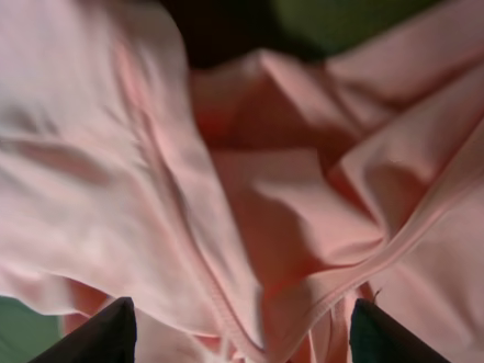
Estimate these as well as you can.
1. sideways and vertical correction to aim the gripper at the pink cloth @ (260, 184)? Report lengths in cm.
Right by 0.6 centimeters, up by 2.2 centimeters.
2. How much farther forward along the gripper's pointing direction is the pink cloth than the fingertips? Report lengths in cm.
4.6 centimeters.
